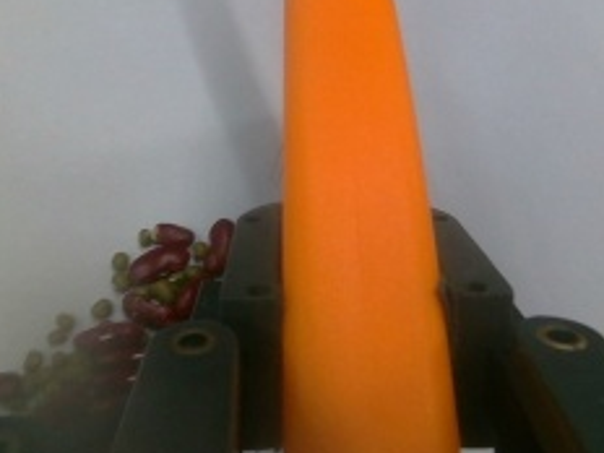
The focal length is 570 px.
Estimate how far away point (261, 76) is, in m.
0.191
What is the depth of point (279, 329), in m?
0.079
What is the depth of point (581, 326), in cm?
7.2
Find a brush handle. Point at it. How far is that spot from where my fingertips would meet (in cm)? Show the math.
Where the fingertips would meet: pixel (335, 250), depth ≈ 11.2 cm
Brush handle: pixel (352, 230), depth ≈ 8.5 cm
Forward = object depth - fingertip depth = 8.5 - 11.2 = -2.7 cm
Right of the fingertips ≈ 0.0 cm
Down from the fingertips ≈ -0.5 cm
Total distance = sqrt(forward^2 + right^2 + down^2) = sqrt((-2.7)^2 + 0.0^2 + (-0.5)^2) = 2.7 cm
